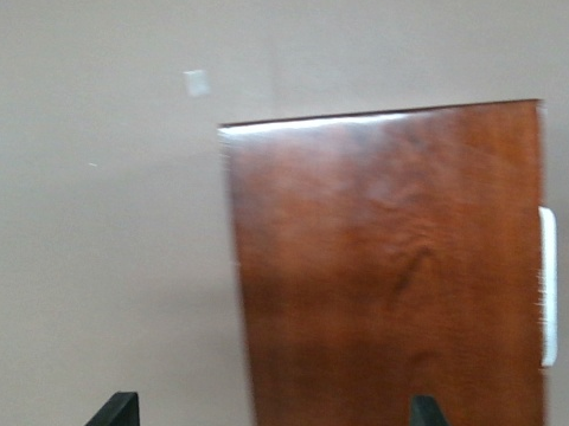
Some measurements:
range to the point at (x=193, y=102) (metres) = 0.574
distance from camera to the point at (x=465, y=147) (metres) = 0.363
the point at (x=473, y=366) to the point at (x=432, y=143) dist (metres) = 0.192
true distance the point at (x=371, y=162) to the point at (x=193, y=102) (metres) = 0.291
